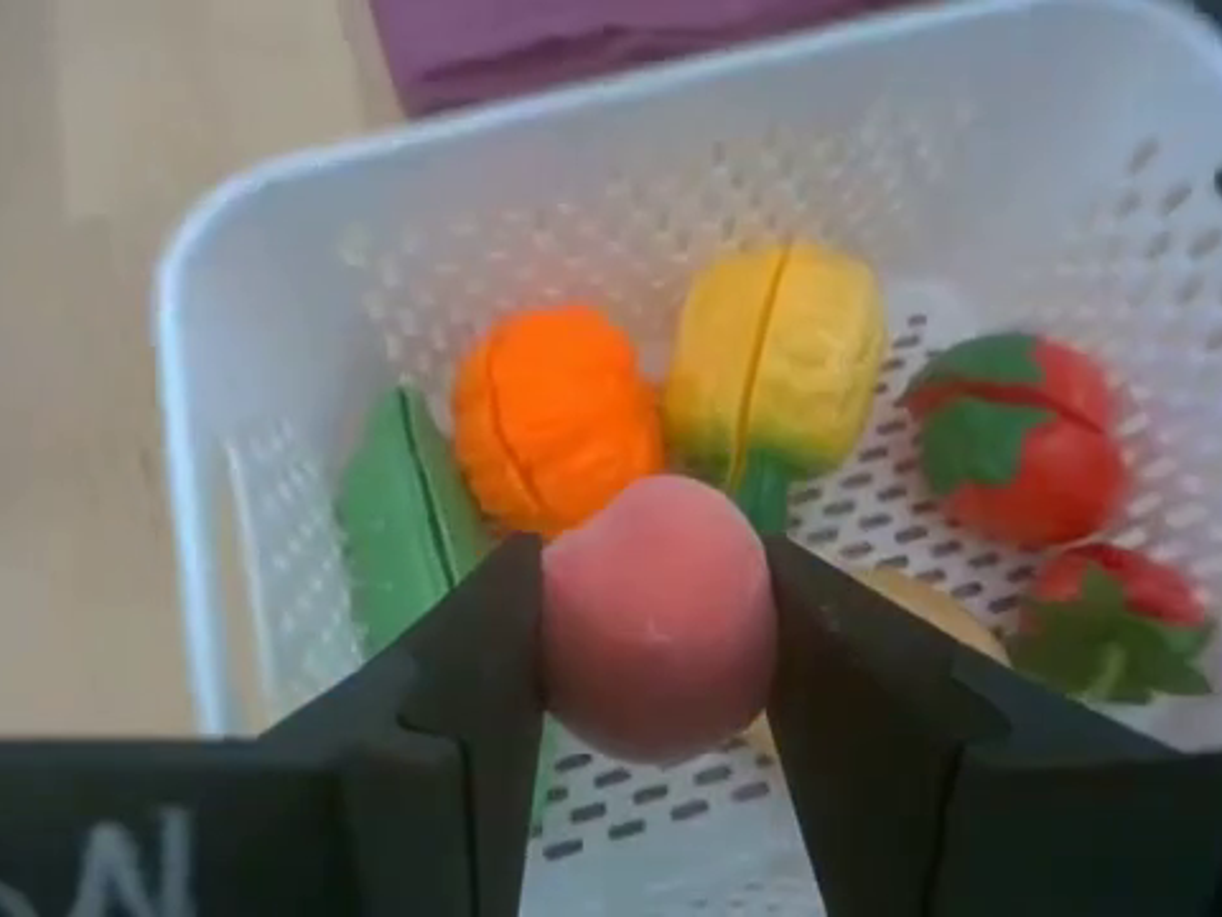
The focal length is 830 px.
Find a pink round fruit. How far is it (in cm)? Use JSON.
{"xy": [658, 727], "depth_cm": 9.4}
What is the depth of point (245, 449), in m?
0.14
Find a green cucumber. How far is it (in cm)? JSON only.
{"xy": [398, 520], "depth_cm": 17.7}
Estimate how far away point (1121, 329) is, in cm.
18.0
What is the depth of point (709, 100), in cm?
16.0
